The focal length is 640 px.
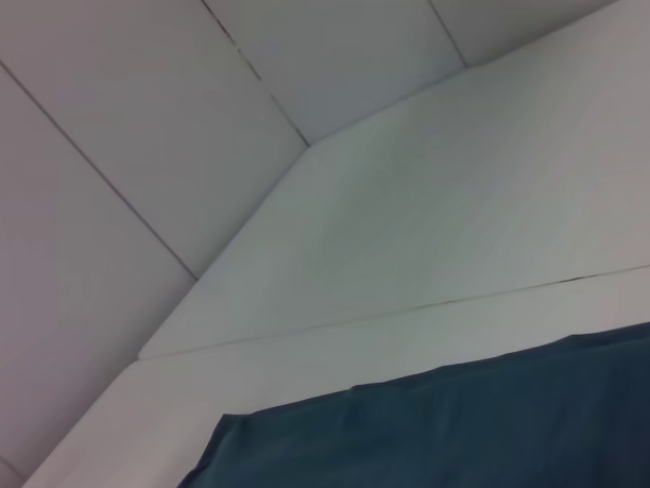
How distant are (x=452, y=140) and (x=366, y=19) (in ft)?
1.193

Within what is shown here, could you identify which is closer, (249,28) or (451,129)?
(451,129)

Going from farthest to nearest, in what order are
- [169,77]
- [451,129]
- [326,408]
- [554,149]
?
1. [169,77]
2. [451,129]
3. [554,149]
4. [326,408]

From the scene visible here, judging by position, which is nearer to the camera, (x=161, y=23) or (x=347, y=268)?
(x=347, y=268)

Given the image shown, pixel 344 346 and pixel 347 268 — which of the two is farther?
pixel 347 268

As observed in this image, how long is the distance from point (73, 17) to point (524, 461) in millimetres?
974

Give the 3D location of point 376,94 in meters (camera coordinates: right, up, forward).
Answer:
(0.097, 0.282, 1.211)

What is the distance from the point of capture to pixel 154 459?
67.9cm

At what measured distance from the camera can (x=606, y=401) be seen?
14.37 inches

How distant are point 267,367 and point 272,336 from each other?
2.33 inches

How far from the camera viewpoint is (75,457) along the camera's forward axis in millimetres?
821

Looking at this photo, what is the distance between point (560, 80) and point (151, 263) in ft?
2.237

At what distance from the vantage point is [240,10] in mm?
1228

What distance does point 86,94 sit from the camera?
1.037 m

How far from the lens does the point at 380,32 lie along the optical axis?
112.4 cm

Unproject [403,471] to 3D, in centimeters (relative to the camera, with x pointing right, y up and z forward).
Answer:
(5.1, -14.8, 42.1)

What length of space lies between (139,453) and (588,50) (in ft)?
2.393

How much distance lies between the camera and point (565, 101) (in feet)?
2.447

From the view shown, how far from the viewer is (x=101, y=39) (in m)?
1.067

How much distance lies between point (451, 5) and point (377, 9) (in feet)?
0.430

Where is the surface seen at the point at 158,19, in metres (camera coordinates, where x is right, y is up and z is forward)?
(-0.292, 0.395, 1.150)

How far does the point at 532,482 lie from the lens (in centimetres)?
35.3

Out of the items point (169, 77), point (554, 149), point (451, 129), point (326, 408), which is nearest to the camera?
point (326, 408)
